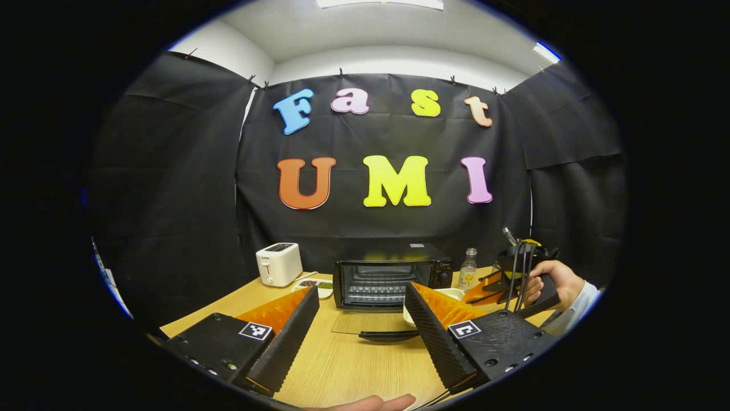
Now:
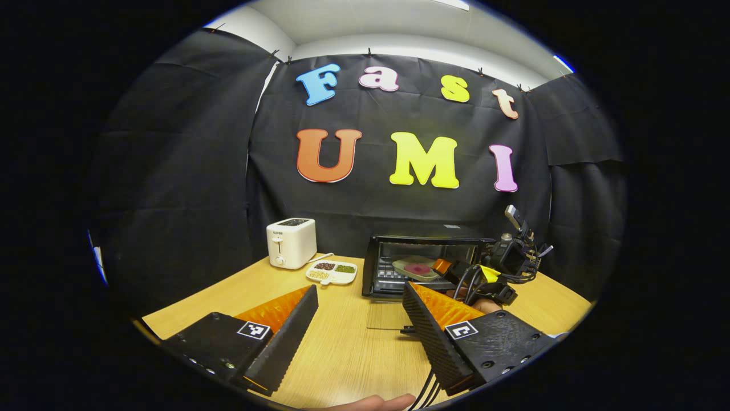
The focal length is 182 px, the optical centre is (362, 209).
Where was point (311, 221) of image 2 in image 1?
[295, 245]
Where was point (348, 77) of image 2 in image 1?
[321, 102]
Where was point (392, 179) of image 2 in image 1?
[366, 202]
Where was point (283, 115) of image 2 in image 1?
[264, 144]
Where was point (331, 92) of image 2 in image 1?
[306, 119]
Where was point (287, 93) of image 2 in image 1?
[266, 122]
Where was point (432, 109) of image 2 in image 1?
[402, 128]
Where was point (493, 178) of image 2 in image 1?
[465, 191]
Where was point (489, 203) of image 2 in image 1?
[463, 215]
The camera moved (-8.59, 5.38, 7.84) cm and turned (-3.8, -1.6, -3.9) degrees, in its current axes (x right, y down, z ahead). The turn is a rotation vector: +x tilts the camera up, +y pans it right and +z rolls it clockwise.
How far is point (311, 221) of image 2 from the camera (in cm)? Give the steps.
In image 1: (295, 245)
Lens distortion: too large to triangulate
Estimated depth ≈ 65.2 cm
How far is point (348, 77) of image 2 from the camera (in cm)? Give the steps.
In image 1: (321, 102)
Lens distortion: too large to triangulate
Estimated depth ≈ 74.1 cm
